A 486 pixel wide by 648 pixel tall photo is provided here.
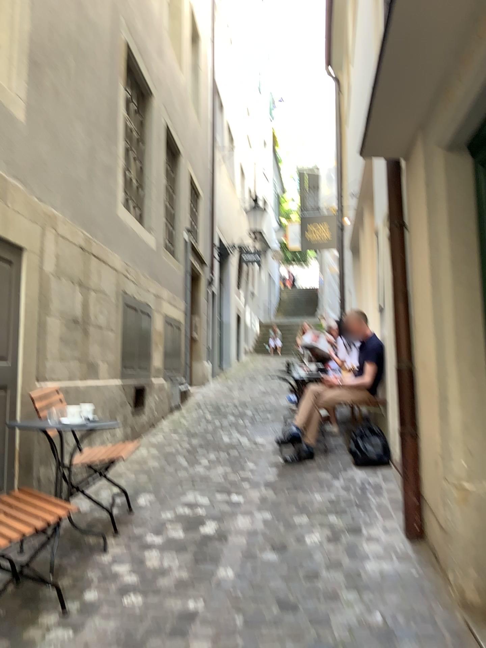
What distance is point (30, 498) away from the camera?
2670mm

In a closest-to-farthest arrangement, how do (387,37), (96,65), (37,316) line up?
1. (387,37)
2. (37,316)
3. (96,65)

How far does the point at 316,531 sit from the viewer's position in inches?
130

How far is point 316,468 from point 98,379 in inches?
80.7

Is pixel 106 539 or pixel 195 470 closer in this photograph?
pixel 106 539

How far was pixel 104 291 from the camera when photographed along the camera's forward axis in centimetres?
481

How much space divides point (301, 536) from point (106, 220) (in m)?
3.17

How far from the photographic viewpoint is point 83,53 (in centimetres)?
427

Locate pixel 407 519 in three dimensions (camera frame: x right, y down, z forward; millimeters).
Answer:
(952, 1146, 3141)

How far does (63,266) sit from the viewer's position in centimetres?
396

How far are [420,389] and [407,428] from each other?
0.26m

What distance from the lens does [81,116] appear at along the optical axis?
14.1 ft

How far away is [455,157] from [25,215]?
8.16ft

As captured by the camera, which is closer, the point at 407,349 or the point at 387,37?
the point at 387,37

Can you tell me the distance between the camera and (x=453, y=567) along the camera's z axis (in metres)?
2.52

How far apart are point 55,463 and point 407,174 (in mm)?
2598

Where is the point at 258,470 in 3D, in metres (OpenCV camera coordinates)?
(0.13, 1.31, 4.77)

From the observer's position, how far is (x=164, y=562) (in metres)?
2.94

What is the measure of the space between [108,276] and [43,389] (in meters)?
2.07

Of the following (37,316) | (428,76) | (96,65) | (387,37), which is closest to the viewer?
(387,37)

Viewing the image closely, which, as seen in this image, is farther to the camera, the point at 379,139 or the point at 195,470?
the point at 195,470

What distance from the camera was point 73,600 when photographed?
251 centimetres

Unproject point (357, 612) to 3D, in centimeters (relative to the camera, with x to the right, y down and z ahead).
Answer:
(50, 129, 240)
